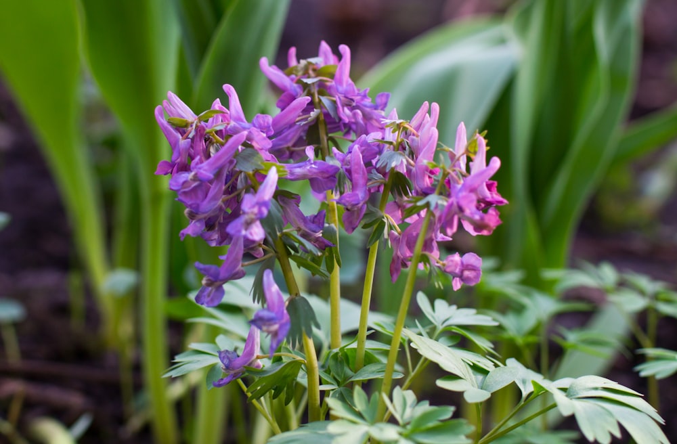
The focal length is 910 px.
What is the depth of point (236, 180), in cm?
22.4
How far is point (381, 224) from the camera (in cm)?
22.8
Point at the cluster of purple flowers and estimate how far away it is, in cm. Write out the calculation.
Position in the image: (347, 177)
Edge pixels: (158, 172), (493, 183)
Apparent span = sqrt((493 - 158)^2 + (183 - 172)^2) = 335 px
True span ≈ 8.3 cm
Depth = focal length * true span / apparent span = 910 * 8.3 / 335 = 22.5 cm
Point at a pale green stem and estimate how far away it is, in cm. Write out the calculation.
Position in the image: (335, 221)
Edge pixels: (317, 89), (337, 347)
Apparent span = sqrt((337 - 317)^2 + (347 - 89)^2) = 259 px
True span ≈ 6.9 cm
Depth = focal length * true span / apparent span = 910 * 6.9 / 259 = 24.2 cm
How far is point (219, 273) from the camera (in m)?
0.22
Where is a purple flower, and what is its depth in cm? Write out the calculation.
Position in the image: (474, 198)
Edge pixels: (466, 230), (483, 138)
Apparent span = sqrt((483 - 466)^2 + (230 - 138)^2) = 94 px
True span ≈ 2.2 cm
Depth = focal length * true span / apparent span = 910 * 2.2 / 94 = 21.3 cm
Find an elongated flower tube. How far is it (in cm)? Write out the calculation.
Position in the image: (272, 313)
Edge pixels: (269, 269), (272, 357)
Apparent span = sqrt((272 - 269)^2 + (357 - 269)^2) = 88 px
True span ≈ 2.0 cm
Depth = focal length * true span / apparent span = 910 * 2.0 / 88 = 20.7 cm
